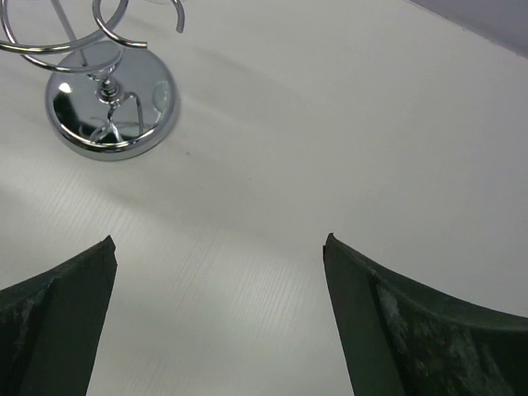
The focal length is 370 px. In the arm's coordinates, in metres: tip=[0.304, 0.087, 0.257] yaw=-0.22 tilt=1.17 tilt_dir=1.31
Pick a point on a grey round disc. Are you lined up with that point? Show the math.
Grey round disc: pixel (78, 115)
Where the gripper would land if lowered straight down: (205, 287)
Gap right in the image: about -0.141 m
Gap up in the image: about 0.182 m
Image right, in the arm's axes = (cos(yaw), sin(yaw)) = (cos(-0.22), sin(-0.22)) = (0.976, -0.218)
Image up, in the arm's axes = (-sin(yaw), cos(yaw)) = (0.218, 0.976)
Move = gap right * image right + gap up * image up = -0.141 * (0.976, -0.218) + 0.182 * (0.218, 0.976) = (-0.098, 0.208) m
New position = tip + move = (0.304, 0.087) + (-0.098, 0.208) = (0.206, 0.295) m
Length of the move = sqrt((-0.098)^2 + 0.208^2) = 0.230 m
Lined up (within 0.02 m)? 0.230 >= 0.02, so no
